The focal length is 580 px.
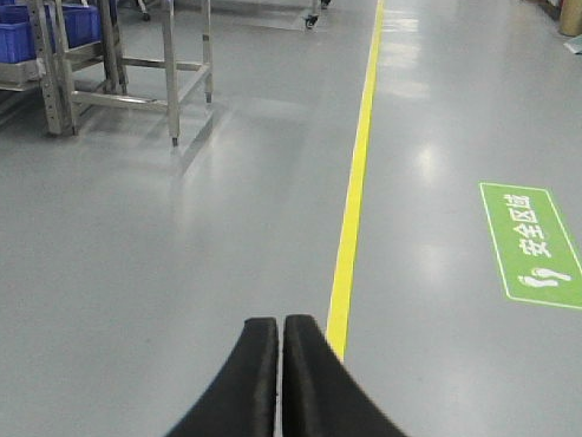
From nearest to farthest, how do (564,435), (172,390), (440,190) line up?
(564,435) < (172,390) < (440,190)

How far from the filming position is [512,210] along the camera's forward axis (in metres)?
2.097

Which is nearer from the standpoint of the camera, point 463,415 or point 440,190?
point 463,415

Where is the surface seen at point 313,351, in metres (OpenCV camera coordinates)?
(0.004, 0.025, 0.110)

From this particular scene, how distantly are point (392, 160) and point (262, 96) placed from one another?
89.0 cm

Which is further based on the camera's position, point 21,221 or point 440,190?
point 440,190

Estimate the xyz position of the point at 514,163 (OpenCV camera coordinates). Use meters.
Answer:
(0.920, -0.227, 2.442)

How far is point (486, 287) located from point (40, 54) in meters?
1.940

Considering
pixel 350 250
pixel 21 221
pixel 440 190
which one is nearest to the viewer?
pixel 350 250

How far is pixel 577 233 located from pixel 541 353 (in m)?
0.681

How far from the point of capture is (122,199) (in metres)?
2.152

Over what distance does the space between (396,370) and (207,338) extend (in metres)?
0.498

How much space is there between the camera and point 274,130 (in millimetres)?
2621

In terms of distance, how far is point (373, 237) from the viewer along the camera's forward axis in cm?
189.9

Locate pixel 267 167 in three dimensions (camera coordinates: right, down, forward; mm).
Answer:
(-93, -204, 2304)

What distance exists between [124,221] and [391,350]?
1.050m

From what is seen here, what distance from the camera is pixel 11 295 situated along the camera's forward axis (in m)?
1.660

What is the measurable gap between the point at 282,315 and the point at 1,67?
161.1 centimetres

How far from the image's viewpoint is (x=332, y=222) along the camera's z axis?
1949 mm

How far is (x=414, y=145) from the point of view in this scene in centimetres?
257.4

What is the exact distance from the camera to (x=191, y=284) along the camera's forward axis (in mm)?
1742

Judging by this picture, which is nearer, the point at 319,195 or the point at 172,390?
the point at 172,390

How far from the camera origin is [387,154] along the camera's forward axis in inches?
97.99
